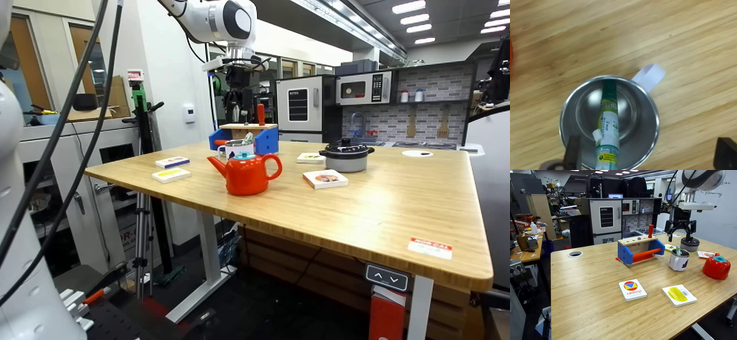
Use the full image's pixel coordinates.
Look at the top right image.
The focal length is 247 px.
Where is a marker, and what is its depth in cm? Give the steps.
Location: (609, 127)
Edge pixels: (592, 133), (618, 132)
Size in the image = sqrt((618 - 592)^2 + (133 - 132)^2) = 26 px
True size: about 2.4 cm
Distance = focal length * true size / size in the image = 247 * 2.4 / 26 = 22.8 cm
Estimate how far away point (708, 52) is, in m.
0.299
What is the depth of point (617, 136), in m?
0.226
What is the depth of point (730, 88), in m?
0.305
